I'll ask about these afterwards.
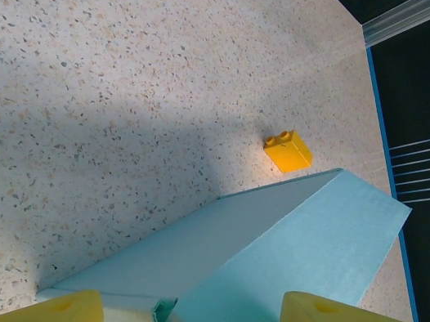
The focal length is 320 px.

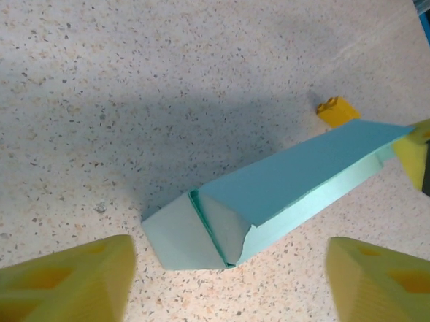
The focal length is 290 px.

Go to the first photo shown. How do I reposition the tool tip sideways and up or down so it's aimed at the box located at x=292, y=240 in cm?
Correction is 4 centimetres to the right and 0 centimetres up.
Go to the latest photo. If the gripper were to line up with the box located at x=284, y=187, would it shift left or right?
Right, no doubt.
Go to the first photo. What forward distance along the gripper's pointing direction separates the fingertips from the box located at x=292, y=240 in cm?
About 3 centimetres, forward only.
